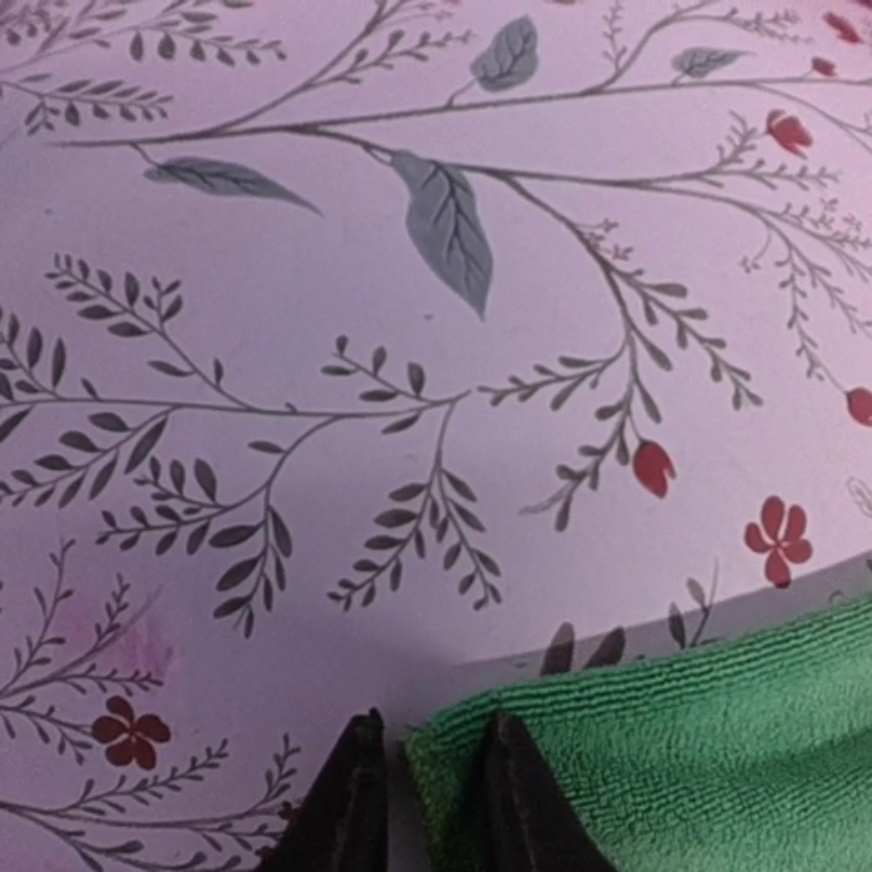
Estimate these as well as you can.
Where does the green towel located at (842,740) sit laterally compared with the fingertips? right: 2.7 inches
